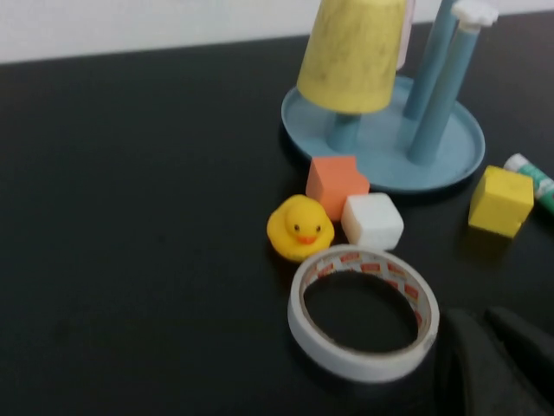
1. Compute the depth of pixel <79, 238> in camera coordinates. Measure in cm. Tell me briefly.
Around 34.1 cm.
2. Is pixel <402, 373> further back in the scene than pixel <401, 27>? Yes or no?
no
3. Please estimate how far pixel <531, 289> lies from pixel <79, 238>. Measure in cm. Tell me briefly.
It comes to 30.3 cm.
